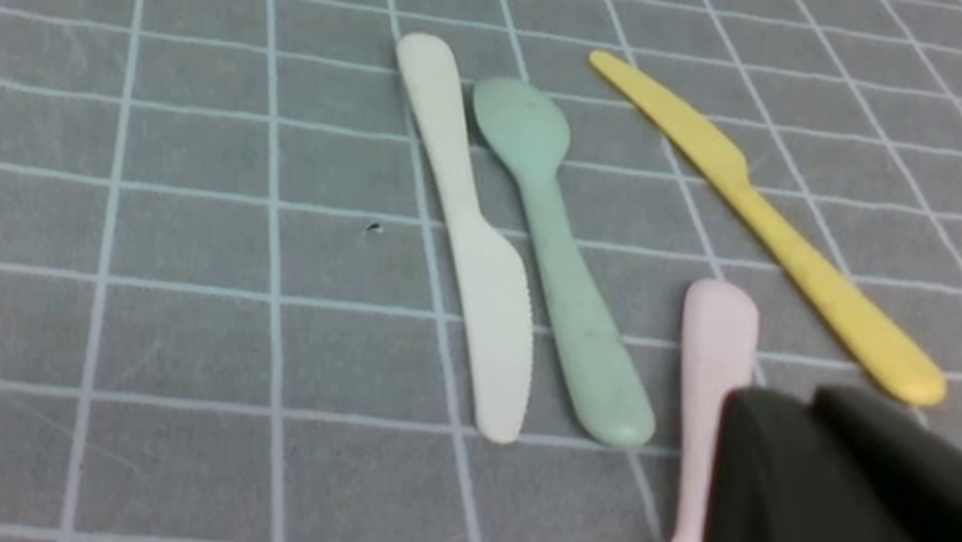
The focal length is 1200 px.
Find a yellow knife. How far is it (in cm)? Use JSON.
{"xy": [764, 223], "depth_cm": 42.6}
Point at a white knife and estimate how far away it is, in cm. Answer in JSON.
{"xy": [467, 231], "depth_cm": 38.7}
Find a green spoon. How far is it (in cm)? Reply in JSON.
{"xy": [564, 257], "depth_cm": 39.0}
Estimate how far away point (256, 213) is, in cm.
37.7
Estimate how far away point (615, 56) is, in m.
0.494
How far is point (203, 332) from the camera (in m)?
0.337
